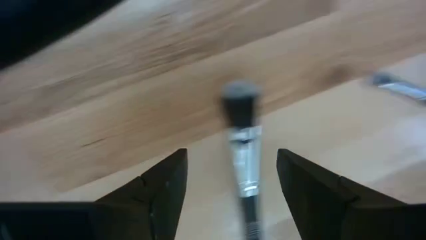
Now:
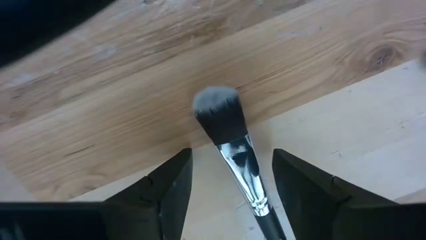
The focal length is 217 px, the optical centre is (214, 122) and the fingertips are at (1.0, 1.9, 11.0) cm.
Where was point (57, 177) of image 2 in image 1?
[70, 166]
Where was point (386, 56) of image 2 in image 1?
[340, 73]
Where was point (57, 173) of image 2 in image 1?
[70, 162]
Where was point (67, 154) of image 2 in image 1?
[80, 146]
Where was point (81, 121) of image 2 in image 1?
[95, 118]
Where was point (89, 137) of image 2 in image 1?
[100, 131]
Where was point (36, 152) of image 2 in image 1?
[54, 143]
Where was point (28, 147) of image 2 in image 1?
[48, 139]
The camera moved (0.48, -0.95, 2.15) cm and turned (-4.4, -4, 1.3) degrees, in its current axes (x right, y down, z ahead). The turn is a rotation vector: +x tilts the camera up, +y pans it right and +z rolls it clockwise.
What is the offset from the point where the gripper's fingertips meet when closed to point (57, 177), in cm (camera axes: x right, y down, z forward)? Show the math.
Match in image 1: (70, 166)
Lens distortion: small
With the camera's turn undone = (70, 166) rotated by (4.4, 4, -1.3) degrees = (93, 150)
Disparity in x = 93 − 57 = 36 px
Pixels from centre = 93 − 214 = -121 px
Depth = (focal length × move right − pixels from centre × move ahead) / disparity = (217 × 0.48 − (-121) × 2.15) / 36 = (104.16 − (-260.15)) / 36 = 364.31 / 36 = 10.1 cm
Right of the camera = (x − centre x) × depth / focal length = (57 − 214) × 10.1 / 217 = -7.3 cm
Down from the camera = (y − centre y) × depth / focal length = (177 − 122) × 10.1 / 217 = 2.6 cm
From the fingertips = (right, down, depth) − fingertips = (-7.3, 2.6, 10.1) − (1.0, 1.9, 11.0) = (-8.3, 0.7, -0.9) cm
Between the fingers? no
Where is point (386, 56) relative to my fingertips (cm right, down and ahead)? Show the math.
Match in image 1: (340, 73)
Lens distortion: small
With the camera's turn undone = (340, 73) rotated by (4.4, 4, -1.3) degrees = (363, 49)
Disparity in x = 363 − 386 = -23 px
Pixels from centre = 363 − 214 = 149 px
Depth = (focal length × move right − pixels from centre × move ahead) / disparity = (217 × 0.48 − 149 × 2.15) / (-23) = (104.16 − 320.35) / (-23) = -216.19 / (-23) = 9.4 cm
Right of the camera ≈ 7.6 cm
Down from the camera ≈ -2.9 cm
From the fingertips = (right, down, depth) − fingertips = (7.6, -2.9, 9.4) − (1.0, 1.9, 11.0) = (6.6, -4.8, -1.6) cm
Between the fingers? no
